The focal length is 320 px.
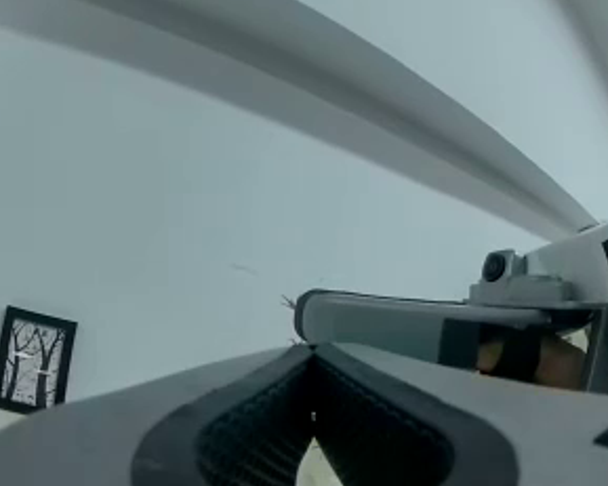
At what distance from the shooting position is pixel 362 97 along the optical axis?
27.72 inches

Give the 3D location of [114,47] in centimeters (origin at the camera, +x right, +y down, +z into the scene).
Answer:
(-33.3, -32.9, 43.7)

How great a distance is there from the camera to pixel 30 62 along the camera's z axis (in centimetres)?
37.1

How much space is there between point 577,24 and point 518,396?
298.4cm

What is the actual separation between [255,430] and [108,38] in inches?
24.51

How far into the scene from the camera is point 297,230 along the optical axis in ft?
2.079

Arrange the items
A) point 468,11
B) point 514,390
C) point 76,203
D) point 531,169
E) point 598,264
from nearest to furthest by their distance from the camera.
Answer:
1. point 514,390
2. point 598,264
3. point 76,203
4. point 468,11
5. point 531,169

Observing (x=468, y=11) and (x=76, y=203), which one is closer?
(x=76, y=203)

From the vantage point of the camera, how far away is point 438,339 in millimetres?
117

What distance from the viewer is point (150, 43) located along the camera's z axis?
0.466 m

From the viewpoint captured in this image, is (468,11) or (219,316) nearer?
(219,316)

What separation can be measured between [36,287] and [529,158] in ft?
4.102

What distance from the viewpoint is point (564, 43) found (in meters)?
1.263

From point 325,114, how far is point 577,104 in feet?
5.205

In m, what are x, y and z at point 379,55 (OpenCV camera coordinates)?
(0.150, -0.362, 0.541)

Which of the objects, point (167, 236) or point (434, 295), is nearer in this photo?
point (167, 236)

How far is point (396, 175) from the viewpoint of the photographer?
0.770 m

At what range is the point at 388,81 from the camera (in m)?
0.624

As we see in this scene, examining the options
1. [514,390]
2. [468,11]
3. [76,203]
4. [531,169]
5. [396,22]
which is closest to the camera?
[514,390]

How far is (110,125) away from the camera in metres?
0.450

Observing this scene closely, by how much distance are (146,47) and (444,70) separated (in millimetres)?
634

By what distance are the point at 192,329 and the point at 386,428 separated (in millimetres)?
516

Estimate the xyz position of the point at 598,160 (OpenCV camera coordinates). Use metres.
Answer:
(1.766, -0.425, 1.452)
